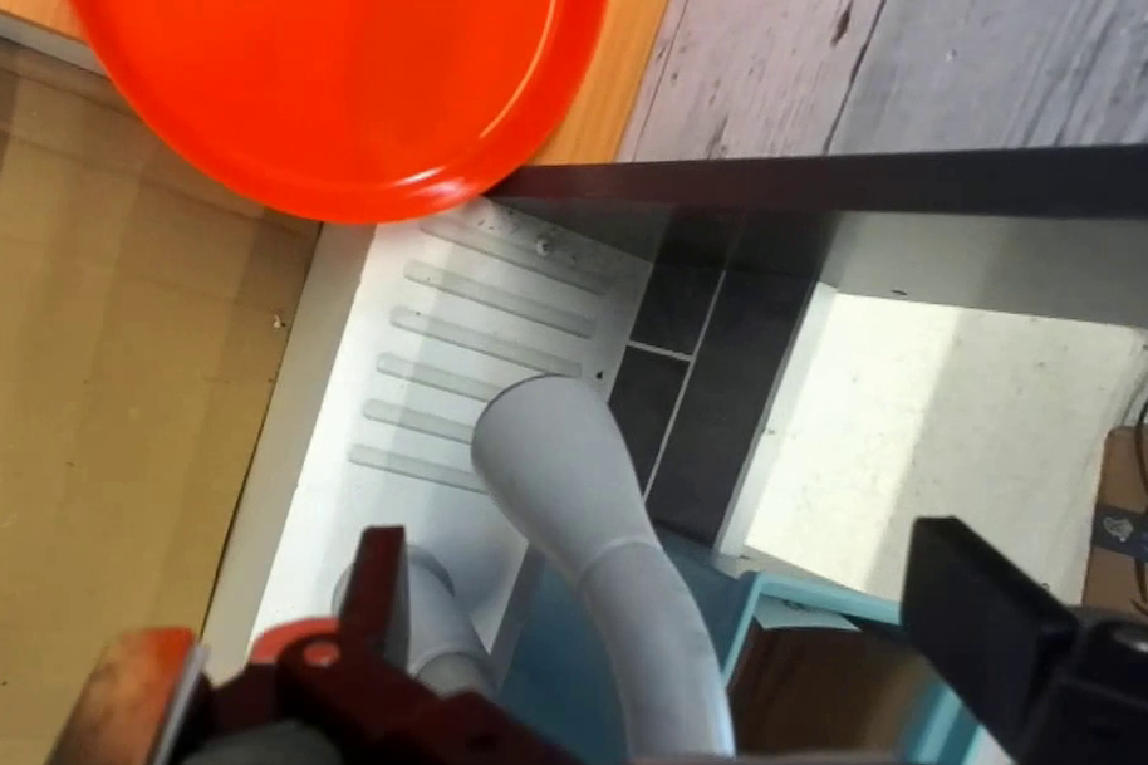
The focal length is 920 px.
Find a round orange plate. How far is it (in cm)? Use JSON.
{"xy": [357, 108], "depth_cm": 31.9}
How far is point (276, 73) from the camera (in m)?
0.308
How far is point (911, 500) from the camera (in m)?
1.366
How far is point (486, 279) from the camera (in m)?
0.360
